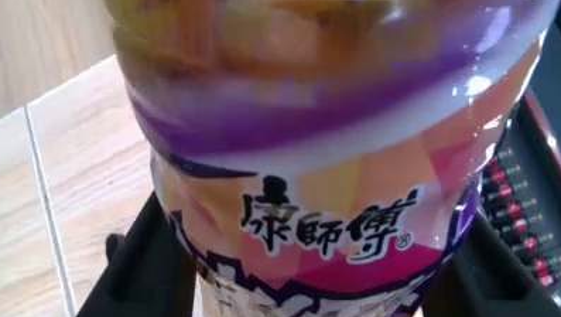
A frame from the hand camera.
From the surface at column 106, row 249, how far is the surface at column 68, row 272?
5.6 cm

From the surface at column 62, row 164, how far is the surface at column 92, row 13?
81.9 cm

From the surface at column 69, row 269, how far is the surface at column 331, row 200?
40.7 cm

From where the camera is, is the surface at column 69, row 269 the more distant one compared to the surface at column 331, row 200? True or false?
True

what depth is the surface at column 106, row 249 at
38.6 cm

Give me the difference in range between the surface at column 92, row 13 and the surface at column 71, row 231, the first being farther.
71.3 cm

